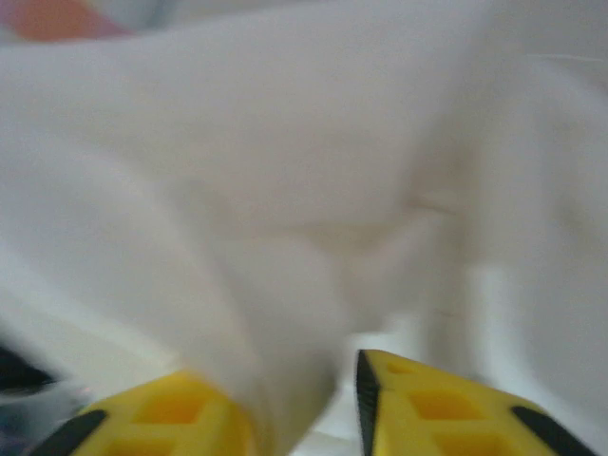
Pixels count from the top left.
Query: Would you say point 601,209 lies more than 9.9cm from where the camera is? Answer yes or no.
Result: Yes
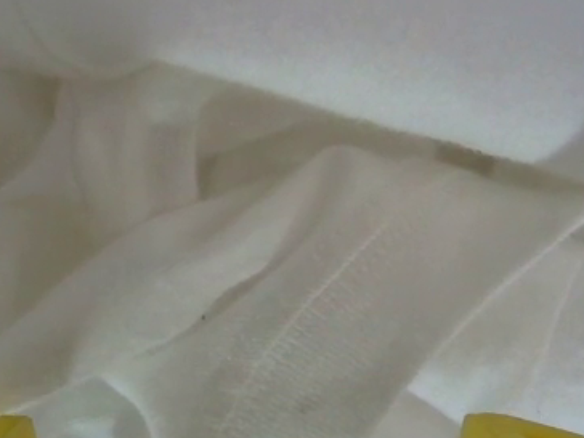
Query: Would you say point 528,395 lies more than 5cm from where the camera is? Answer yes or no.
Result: Yes
